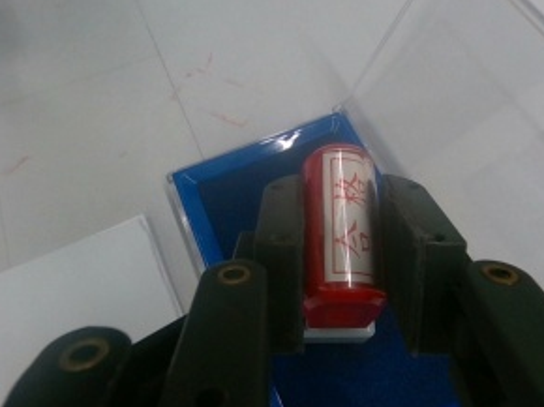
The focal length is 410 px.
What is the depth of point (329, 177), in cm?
9.5
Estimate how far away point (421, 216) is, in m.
0.08
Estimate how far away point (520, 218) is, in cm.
18.8
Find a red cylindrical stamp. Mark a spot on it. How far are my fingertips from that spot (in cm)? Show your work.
Where the fingertips would meet: pixel (337, 210), depth ≈ 11.2 cm
Red cylindrical stamp: pixel (346, 299), depth ≈ 8.5 cm
Forward = object depth − fingertip depth = 8.5 − 11.2 = -2.7 cm
Right of the fingertips ≈ 0.0 cm
Down from the fingertips ≈ 1.7 cm
Straight-line distance = √(forward² + right² + down²) = √((-2.7)² + 0.0² + 1.7²) = 3.2 cm
